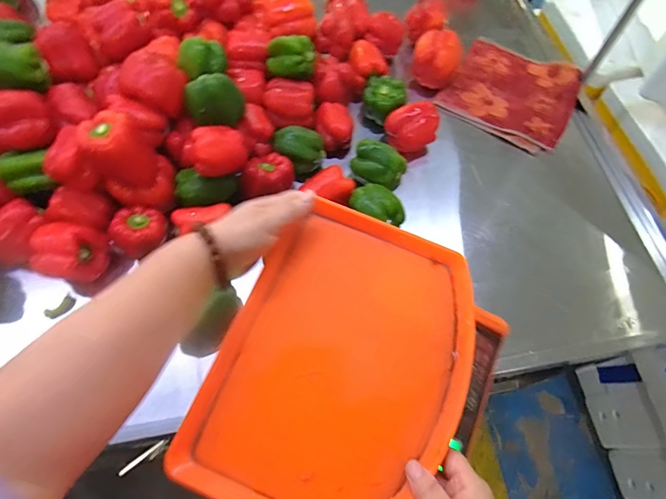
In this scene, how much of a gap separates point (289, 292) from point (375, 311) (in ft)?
0.292

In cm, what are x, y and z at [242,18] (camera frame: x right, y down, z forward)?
(-18.0, -46.4, 80.4)

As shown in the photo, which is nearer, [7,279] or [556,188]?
[7,279]

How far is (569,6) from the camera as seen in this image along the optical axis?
1.096 m

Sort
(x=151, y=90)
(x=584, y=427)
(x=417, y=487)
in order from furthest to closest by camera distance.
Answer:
(x=584, y=427), (x=151, y=90), (x=417, y=487)

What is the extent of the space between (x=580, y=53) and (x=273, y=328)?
1.236 m

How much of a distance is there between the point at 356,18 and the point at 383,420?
79.5 centimetres

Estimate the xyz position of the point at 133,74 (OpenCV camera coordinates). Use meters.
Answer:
(-0.294, -0.259, 0.600)

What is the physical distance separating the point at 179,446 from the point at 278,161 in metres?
0.452

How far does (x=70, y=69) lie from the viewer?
0.703 m

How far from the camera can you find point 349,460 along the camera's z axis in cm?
34.9

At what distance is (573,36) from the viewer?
1.108m

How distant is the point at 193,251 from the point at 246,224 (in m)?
0.051

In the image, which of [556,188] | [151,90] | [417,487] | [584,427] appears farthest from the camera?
[584,427]

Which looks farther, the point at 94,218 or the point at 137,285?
the point at 94,218

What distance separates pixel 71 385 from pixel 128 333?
0.049 m

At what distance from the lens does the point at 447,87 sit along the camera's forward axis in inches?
32.73

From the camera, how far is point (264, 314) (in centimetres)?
39.1

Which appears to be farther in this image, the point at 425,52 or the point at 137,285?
the point at 425,52

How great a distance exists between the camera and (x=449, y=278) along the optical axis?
394 mm

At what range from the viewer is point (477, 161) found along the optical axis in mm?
767

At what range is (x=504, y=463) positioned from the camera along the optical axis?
1.205m

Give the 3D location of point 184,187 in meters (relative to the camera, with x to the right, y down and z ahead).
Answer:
(-0.232, -0.097, 0.636)
